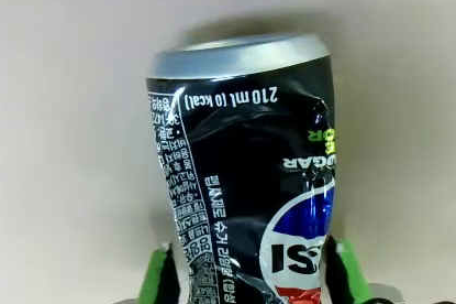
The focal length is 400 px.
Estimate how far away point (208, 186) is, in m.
0.107
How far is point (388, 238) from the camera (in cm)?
15.4
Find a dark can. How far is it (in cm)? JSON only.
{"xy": [242, 106], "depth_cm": 9.7}
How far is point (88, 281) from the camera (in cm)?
18.2
